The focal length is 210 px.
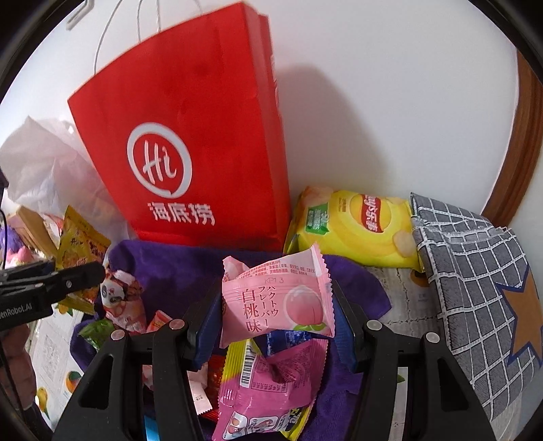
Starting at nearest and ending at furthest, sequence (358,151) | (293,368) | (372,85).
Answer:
(293,368) → (372,85) → (358,151)

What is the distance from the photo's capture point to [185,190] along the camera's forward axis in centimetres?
19.0

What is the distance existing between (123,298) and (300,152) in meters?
0.30

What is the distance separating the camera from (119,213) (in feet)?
0.88

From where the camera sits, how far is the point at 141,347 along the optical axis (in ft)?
0.20

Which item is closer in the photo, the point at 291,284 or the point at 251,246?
the point at 291,284

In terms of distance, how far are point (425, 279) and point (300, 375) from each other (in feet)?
0.67

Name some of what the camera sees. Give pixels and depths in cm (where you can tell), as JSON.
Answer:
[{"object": "magenta packet", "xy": [272, 383], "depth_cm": 11.3}, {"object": "pink peach-flavour packet", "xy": [275, 302], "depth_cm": 9.4}, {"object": "yellow chip bag", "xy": [359, 227], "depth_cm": 24.0}, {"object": "grey checked fabric pouch", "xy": [475, 271]}]

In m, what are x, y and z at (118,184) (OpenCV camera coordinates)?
(-0.193, -0.057, 0.197)

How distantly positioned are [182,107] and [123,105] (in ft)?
0.23

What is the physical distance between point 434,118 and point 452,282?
0.750ft

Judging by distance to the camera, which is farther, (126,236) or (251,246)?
(126,236)

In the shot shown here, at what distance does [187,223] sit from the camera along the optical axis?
0.23 metres

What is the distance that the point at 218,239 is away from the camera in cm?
23.3

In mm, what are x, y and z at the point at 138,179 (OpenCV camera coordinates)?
(-152, -56, 190)

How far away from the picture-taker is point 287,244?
24.3cm

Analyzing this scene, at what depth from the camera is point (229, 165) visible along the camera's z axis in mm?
162

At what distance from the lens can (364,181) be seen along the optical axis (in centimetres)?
29.7
